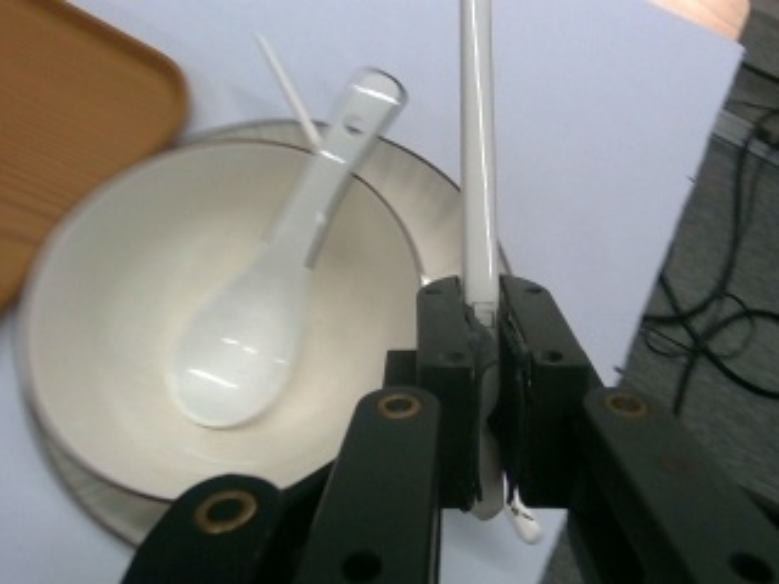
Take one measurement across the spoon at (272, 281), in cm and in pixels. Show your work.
Real span ≈ 13.6 cm
Edge pixels: (201, 425), (378, 72)
Span in pixels = √((378 - 201)² + (425 - 72)²) = 395 px
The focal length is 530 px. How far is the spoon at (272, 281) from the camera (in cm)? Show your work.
Distance = focal length · real span / span in pixels = 530 · 13.6 / 395 = 18.2 cm
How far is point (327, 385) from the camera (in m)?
0.203
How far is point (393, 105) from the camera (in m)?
0.173
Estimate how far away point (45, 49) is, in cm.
26.5
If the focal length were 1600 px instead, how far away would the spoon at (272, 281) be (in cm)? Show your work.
Distance = focal length · real span / span in pixels = 1600 · 13.6 / 395 = 55.1 cm
